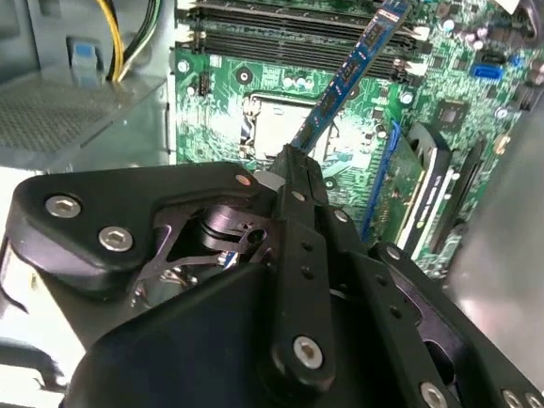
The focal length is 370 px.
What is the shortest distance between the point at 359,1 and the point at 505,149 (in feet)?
0.50

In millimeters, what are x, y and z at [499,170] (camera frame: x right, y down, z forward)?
(170, -25, 278)

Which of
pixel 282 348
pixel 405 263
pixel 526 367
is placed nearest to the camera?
pixel 282 348

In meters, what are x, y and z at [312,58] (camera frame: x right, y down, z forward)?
(0.027, -0.097, 0.245)

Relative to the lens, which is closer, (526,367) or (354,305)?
(354,305)

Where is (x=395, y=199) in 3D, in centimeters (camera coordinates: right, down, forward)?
(8.1, -0.3, 24.4)

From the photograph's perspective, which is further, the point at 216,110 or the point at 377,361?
the point at 216,110

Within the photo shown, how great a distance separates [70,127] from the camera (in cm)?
18.7

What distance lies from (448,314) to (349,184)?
7.81 inches

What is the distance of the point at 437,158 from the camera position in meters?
0.21

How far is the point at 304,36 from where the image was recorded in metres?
0.24

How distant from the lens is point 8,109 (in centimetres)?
19.7

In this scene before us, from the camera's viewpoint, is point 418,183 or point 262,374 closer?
point 262,374

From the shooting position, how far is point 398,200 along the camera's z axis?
0.788 feet

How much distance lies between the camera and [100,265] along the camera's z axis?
6.8cm

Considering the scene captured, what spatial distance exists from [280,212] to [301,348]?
2.07 inches

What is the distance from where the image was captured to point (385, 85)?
0.828 feet

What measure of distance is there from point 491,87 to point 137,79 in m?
0.24

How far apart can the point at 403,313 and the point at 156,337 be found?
57mm

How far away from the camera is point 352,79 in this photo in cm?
16.9

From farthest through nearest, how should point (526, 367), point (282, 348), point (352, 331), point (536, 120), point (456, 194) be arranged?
point (456, 194)
point (536, 120)
point (526, 367)
point (352, 331)
point (282, 348)

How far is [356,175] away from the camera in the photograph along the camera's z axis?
29.3 centimetres

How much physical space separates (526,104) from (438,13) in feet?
0.28
